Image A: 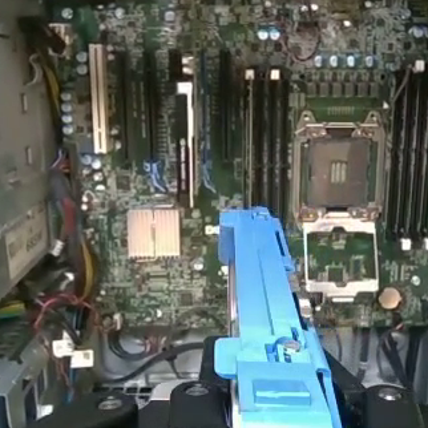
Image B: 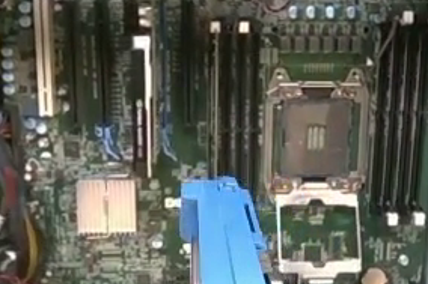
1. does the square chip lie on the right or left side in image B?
right
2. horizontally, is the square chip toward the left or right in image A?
right
